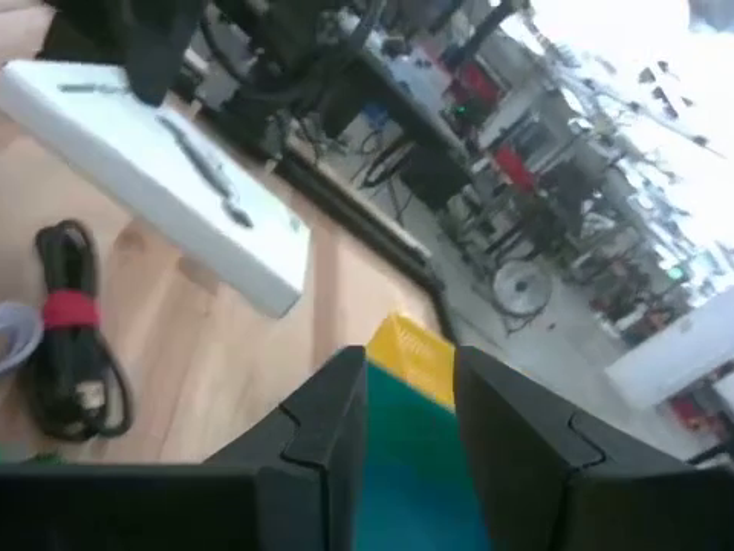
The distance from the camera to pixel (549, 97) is 451 cm.
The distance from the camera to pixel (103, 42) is 25 cm.
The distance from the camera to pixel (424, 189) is 508 cm.
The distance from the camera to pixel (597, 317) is 457 cm.
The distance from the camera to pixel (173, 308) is 34 cm.
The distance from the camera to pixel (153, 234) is 38 cm.
